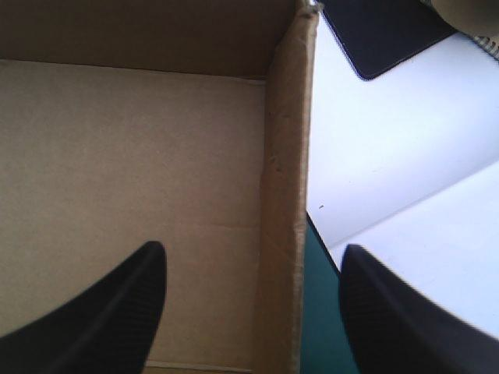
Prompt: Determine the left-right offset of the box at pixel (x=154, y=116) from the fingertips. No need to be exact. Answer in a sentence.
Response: The arm's lateral step to align the jaws with the box is 61 millimetres to the left.

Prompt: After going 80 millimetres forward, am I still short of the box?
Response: Yes

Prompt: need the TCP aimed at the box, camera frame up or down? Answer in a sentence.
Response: In the gripper's camera frame, the direction toward the box is up.

